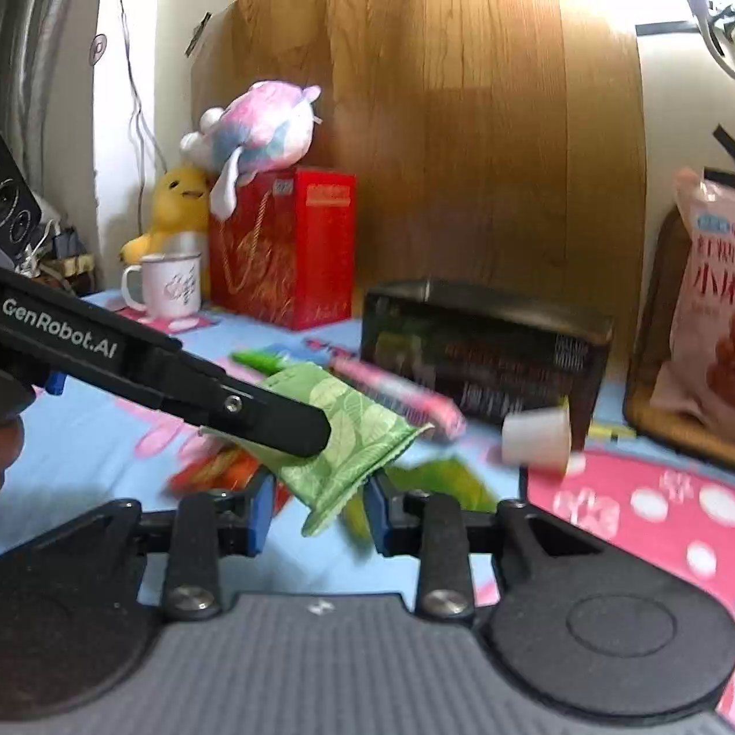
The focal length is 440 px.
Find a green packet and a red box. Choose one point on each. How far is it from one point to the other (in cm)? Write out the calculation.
Green packet: at (371, 435), depth ≈ 13.7 cm
Red box: at (281, 260), depth ≈ 50.4 cm
Gap in the image plane ≈ 16.2 cm
Depth gap = 50.4 − 13.7 = 36.7 cm
Total distance = √(gap in the image plane² + depth gap²) = √(16.2² + 36.7²) = 40.1 cm
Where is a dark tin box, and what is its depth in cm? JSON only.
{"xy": [497, 352], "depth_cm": 28.9}
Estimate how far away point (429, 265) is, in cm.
51.8
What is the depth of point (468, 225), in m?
0.465
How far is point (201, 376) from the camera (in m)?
0.111
